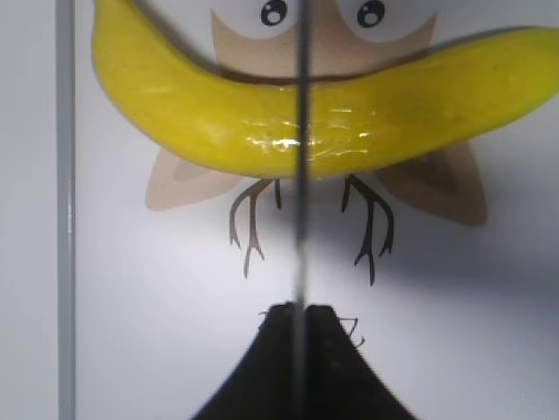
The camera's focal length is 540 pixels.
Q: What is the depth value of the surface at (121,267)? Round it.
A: The surface at (121,267) sits about 24 cm away.
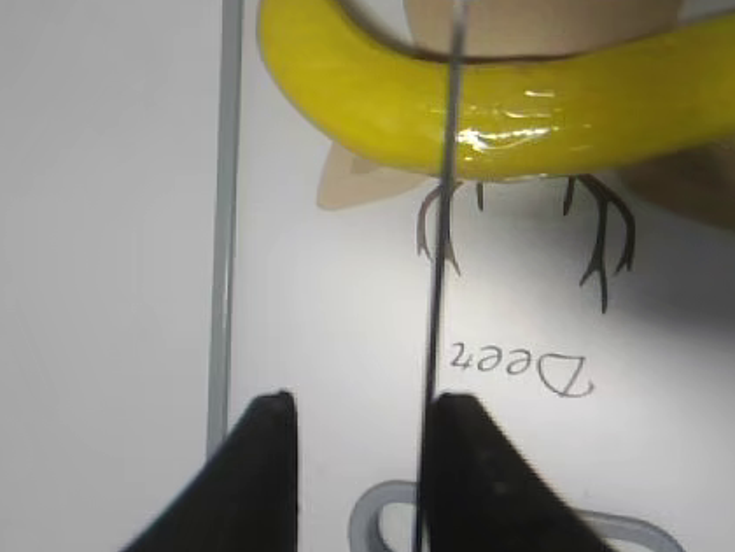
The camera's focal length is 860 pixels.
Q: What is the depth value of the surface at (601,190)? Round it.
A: The surface at (601,190) sits about 27 cm away.
